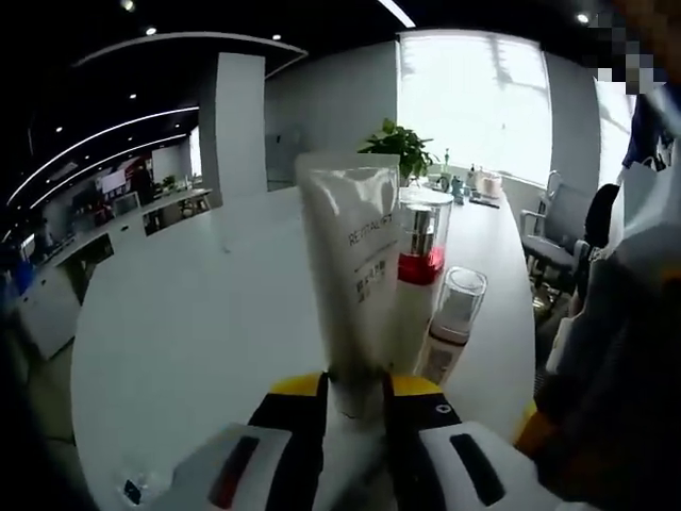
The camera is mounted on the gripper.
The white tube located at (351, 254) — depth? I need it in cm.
Approx. 8 cm
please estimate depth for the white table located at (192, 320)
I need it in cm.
Approx. 26 cm
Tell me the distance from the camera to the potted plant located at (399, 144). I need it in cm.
Approx. 94 cm
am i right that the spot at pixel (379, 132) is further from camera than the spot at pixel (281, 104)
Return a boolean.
False
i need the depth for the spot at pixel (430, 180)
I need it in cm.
Approx. 121 cm
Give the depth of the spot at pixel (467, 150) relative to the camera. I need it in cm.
Approx. 187 cm
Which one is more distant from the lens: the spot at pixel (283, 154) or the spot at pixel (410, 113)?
The spot at pixel (283, 154)
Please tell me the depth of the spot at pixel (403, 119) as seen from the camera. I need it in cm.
Approx. 204 cm
